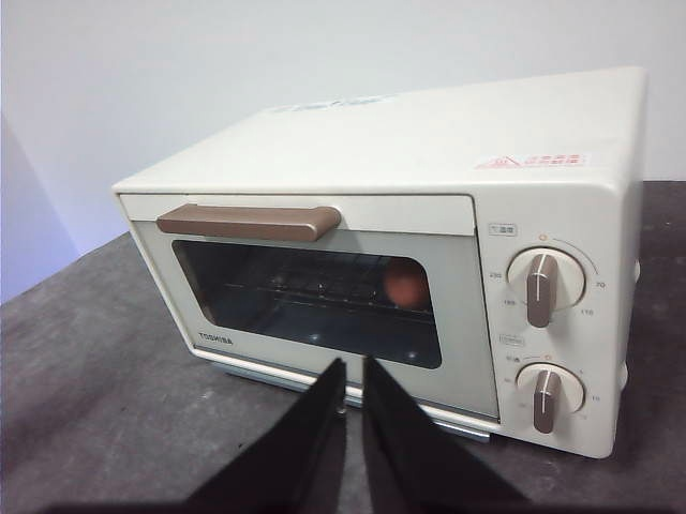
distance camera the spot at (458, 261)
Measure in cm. 26 cm
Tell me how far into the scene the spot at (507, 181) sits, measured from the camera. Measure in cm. 22 cm
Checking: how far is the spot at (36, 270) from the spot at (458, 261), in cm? 116 cm
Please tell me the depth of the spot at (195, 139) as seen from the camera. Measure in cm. 87 cm
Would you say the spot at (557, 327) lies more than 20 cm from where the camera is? yes
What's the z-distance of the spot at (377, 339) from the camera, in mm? 363 mm
